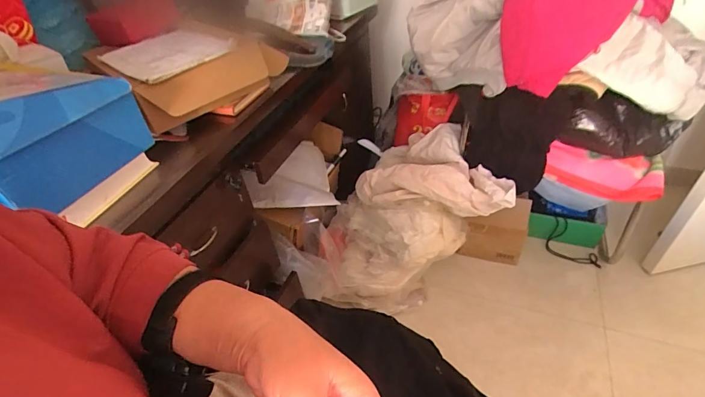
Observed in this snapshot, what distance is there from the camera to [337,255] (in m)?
1.182

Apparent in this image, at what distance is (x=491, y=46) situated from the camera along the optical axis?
3.410 ft

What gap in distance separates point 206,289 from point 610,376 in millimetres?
1199

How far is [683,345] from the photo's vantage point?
3.554 feet

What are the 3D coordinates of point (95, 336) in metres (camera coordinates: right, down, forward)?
(-0.191, 0.103, 0.274)

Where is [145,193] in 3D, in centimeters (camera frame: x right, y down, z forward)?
(-36.4, -0.8, 64.6)

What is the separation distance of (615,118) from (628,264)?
0.624m

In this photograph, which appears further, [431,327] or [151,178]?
[431,327]

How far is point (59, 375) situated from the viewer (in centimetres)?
21.1

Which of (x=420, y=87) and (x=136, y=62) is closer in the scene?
(x=136, y=62)

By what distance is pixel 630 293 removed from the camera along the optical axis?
121.2 cm

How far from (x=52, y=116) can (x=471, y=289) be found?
4.044ft

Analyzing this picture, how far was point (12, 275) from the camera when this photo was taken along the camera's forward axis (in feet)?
0.738

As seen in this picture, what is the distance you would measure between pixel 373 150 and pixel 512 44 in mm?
667

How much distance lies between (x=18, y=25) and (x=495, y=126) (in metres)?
1.194

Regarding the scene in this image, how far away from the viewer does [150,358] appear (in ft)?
0.986

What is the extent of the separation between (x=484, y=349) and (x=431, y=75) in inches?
35.71

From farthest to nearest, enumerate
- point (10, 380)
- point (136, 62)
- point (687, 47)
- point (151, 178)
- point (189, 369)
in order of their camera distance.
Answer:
point (687, 47) → point (136, 62) → point (151, 178) → point (189, 369) → point (10, 380)

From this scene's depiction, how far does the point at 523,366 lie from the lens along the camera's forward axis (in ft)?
3.596

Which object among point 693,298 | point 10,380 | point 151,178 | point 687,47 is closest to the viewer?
point 10,380

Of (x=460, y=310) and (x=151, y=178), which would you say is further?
(x=460, y=310)

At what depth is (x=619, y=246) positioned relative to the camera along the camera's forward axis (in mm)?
1201

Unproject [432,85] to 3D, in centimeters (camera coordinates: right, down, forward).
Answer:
(27.2, -38.7, 125.3)
